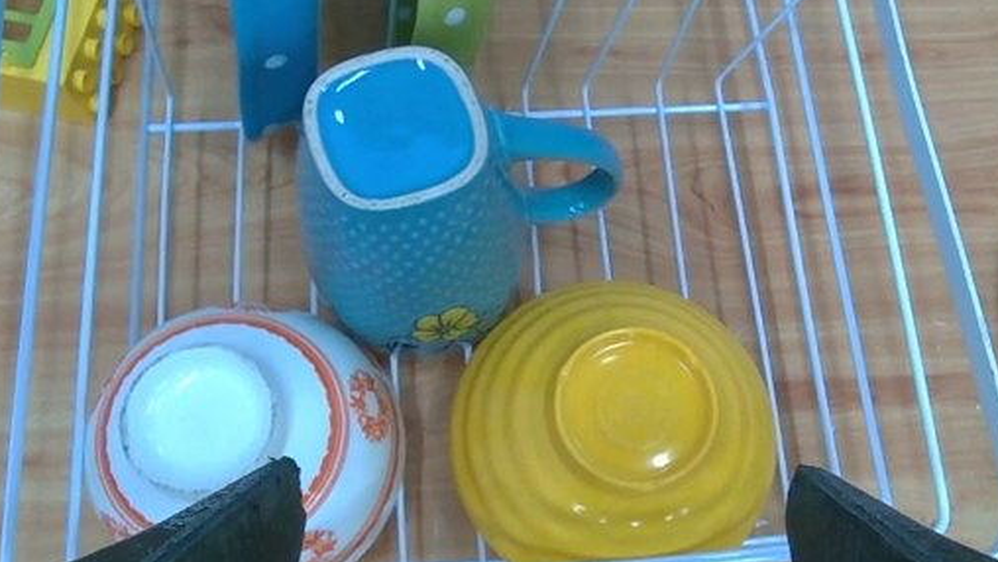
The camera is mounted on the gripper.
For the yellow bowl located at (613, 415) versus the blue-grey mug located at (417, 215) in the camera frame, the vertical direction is down.
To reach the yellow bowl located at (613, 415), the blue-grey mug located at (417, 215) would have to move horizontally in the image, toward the right.
